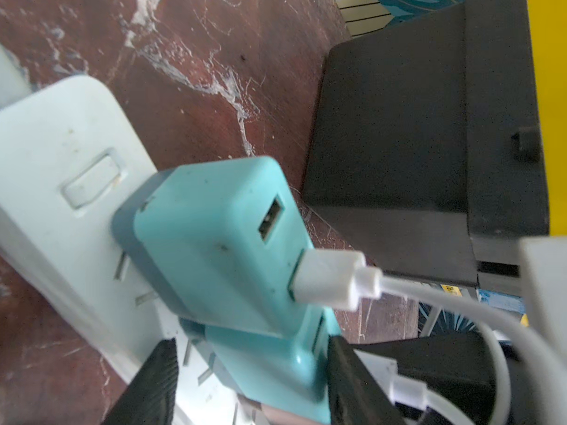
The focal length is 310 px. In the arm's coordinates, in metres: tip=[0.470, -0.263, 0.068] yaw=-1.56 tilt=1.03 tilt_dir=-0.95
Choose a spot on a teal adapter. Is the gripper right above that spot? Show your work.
Teal adapter: pixel (210, 233)
Where the gripper would land: (248, 349)
Offset right in the image ≈ -0.029 m
Offset up in the image ≈ 0.037 m
Image right, in the arm's axes = (cos(yaw), sin(yaw)) = (cos(-1.56), sin(-1.56)) = (0.011, -1.000)
Image up, in the arm's axes = (-sin(yaw), cos(yaw)) = (1.000, 0.011)
Move = offset right · image right + offset up · image up = -0.029 · (0.011, -1.000) + 0.037 · (1.000, 0.011) = (0.037, 0.029) m
Goal = tip + move = (0.470, -0.263) + (0.037, 0.029) = (0.507, -0.234) m
Length of the move = √(0.037² + 0.029²) = 0.047 m
Lined up (within 0.02 m)? 0.047 ≥ 0.02, so no
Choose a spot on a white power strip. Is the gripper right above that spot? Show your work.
White power strip: pixel (42, 168)
Where the gripper would land: (248, 349)
Offset right in the image ≈ -0.048 m
Offset up in the image ≈ 0.051 m
Image right, in the arm's axes = (cos(yaw), sin(yaw)) = (cos(-1.56), sin(-1.56)) = (0.011, -1.000)
Image up, in the arm's axes = (-sin(yaw), cos(yaw)) = (1.000, 0.011)
Move = offset right · image right + offset up · image up = -0.048 · (0.011, -1.000) + 0.051 · (1.000, 0.011) = (0.050, 0.049) m
Goal = tip + move = (0.470, -0.263) + (0.050, 0.049) = (0.520, -0.214) m
Length of the move = √(0.050² + 0.049²) = 0.070 m
Lined up (within 0.02 m)? 0.070 ≥ 0.02, so no
